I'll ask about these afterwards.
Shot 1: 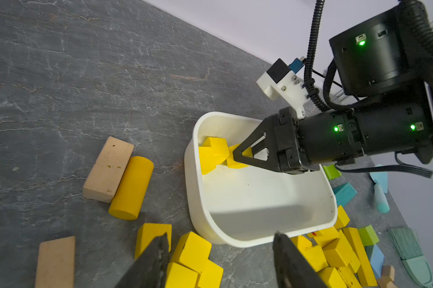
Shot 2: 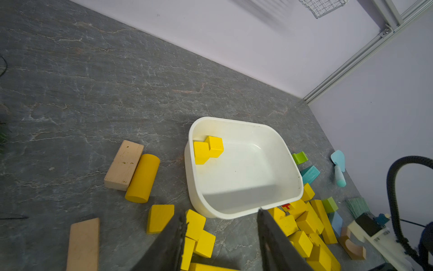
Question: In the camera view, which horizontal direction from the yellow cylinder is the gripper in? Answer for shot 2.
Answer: right

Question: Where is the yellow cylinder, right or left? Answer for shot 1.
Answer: left

